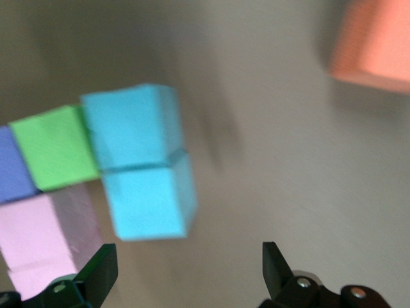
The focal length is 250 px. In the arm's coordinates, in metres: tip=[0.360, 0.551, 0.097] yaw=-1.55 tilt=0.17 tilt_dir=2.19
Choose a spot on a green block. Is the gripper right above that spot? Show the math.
Green block: at (55, 154)
Where the gripper would land: (208, 191)
Gap right in the picture ~ -0.118 m
Gap up in the picture ~ 0.052 m
Picture right, in the arm's axes = (cos(yaw), sin(yaw)) = (cos(-1.55), sin(-1.55)) = (0.021, -1.000)
Picture up, in the arm's axes = (-sin(yaw), cos(yaw)) = (1.000, 0.021)
Move = gap right * picture right + gap up * picture up = -0.118 * (0.021, -1.000) + 0.052 * (1.000, 0.021) = (0.050, 0.119) m
Target = tip + move = (0.360, 0.551) + (0.050, 0.119) = (0.410, 0.670) m
Distance to move = sqrt(0.050**2 + 0.119**2) = 0.129 m
Lined up (within 0.02 m)? 0.129 >= 0.02, so no
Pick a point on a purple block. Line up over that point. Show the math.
Purple block: at (32, 226)
Where the gripper would land: (208, 191)
Gap right in the picture ~ -0.150 m
Gap up in the picture ~ -0.013 m
Picture right, in the arm's axes = (cos(yaw), sin(yaw)) = (cos(-1.55), sin(-1.55)) = (0.021, -1.000)
Picture up, in the arm's axes = (-sin(yaw), cos(yaw)) = (1.000, 0.021)
Move = gap right * picture right + gap up * picture up = -0.150 * (0.021, -1.000) + (-0.013) * (1.000, 0.021) = (-0.016, 0.150) m
Target = tip + move = (0.360, 0.551) + (-0.016, 0.150) = (0.344, 0.701) m
Distance to move = sqrt((-0.016)**2 + 0.150**2) = 0.151 m
Lined up to begin with (within 0.02 m)? 0.151 >= 0.02, so no
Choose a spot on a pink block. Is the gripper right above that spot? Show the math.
Pink block: at (35, 241)
Where the gripper would land: (208, 191)
Gap right in the picture ~ -0.150 m
Gap up in the picture ~ -0.027 m
Picture right, in the arm's axes = (cos(yaw), sin(yaw)) = (cos(-1.55), sin(-1.55)) = (0.021, -1.000)
Picture up, in the arm's axes = (-sin(yaw), cos(yaw)) = (1.000, 0.021)
Move = gap right * picture right + gap up * picture up = -0.150 * (0.021, -1.000) + (-0.027) * (1.000, 0.021) = (-0.030, 0.149) m
Target = tip + move = (0.360, 0.551) + (-0.030, 0.149) = (0.330, 0.700) m
Distance to move = sqrt((-0.030)**2 + 0.149**2) = 0.152 m
Lined up (within 0.02 m)? 0.152 >= 0.02, so no
